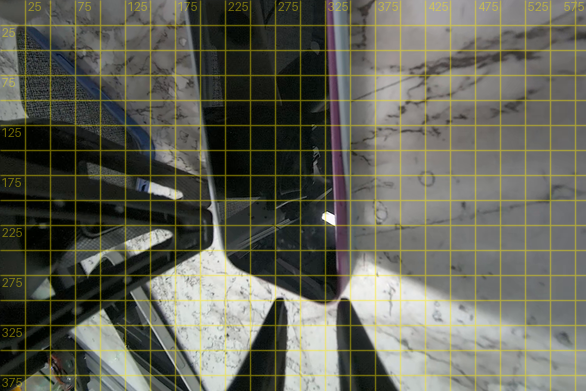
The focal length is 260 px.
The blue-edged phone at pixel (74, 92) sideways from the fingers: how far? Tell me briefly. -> My estimate is 0.16 m left.
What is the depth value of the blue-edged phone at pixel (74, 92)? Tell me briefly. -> The blue-edged phone at pixel (74, 92) sits about 0.17 m away.
